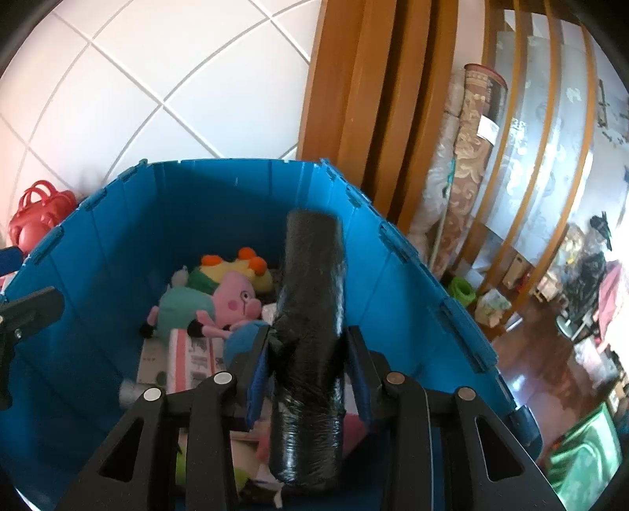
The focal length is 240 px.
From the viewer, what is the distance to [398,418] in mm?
55

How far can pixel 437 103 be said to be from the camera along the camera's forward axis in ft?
1.97

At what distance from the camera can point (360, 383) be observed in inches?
3.03

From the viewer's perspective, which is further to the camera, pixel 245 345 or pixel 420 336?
pixel 245 345

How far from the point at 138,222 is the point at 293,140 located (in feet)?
1.80

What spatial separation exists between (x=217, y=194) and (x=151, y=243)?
17.3 cm

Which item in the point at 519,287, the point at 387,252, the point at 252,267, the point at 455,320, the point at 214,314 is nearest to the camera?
the point at 455,320

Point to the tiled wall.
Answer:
(189, 63)

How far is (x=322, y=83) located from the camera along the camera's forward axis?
528 mm

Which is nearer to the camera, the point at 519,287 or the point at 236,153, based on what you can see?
the point at 236,153

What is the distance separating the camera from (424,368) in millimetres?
164

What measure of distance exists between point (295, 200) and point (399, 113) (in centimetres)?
46.4

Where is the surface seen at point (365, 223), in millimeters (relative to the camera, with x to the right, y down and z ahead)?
(65, -52, 276)

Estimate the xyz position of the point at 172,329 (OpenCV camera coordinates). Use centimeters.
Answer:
(-19.8, 8.8, 30.2)

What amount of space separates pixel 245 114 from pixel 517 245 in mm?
1225

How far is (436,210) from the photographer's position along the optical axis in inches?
32.91

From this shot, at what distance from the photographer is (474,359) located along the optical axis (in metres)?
0.12

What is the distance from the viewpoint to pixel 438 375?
149 millimetres
